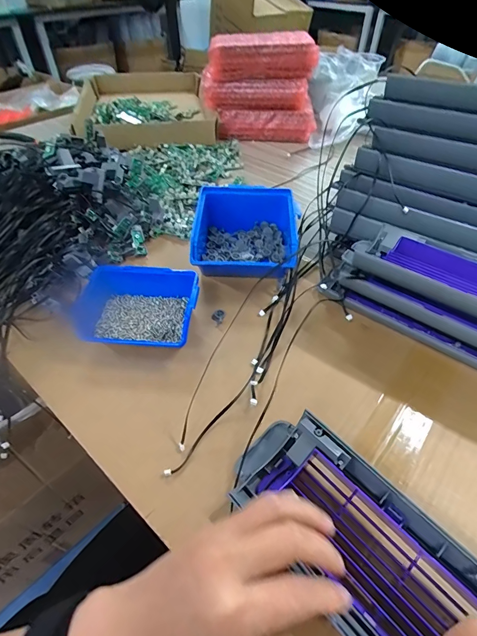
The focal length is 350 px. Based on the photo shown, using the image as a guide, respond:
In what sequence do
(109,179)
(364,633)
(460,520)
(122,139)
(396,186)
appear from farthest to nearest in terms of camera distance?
(122,139)
(109,179)
(396,186)
(460,520)
(364,633)

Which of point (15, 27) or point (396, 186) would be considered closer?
point (396, 186)

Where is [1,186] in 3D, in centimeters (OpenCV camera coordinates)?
(-29.3, -16.2, 43.4)

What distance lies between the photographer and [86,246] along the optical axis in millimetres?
434

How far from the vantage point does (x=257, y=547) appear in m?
0.18

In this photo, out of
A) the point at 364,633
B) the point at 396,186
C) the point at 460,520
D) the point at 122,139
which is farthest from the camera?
the point at 122,139

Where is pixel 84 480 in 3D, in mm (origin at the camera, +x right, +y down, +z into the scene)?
(-319, 336, 728)

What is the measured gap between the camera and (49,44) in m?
2.14

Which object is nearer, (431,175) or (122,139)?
(431,175)

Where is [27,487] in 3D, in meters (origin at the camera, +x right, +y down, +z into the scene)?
(-0.375, 0.301, 0.625)

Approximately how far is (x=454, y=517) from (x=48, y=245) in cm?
44.3

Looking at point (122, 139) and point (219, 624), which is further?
point (122, 139)

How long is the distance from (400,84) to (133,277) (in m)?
0.35

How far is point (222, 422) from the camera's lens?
11.87 inches

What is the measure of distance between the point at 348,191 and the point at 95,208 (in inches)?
12.44

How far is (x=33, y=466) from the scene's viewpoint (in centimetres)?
60.6

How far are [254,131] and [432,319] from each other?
561mm

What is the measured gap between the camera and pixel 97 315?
1.174 ft

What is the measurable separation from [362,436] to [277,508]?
0.13 meters

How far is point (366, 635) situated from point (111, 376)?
0.879 feet

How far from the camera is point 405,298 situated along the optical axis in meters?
0.35

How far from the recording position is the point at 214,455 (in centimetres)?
28.3

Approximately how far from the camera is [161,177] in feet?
1.87
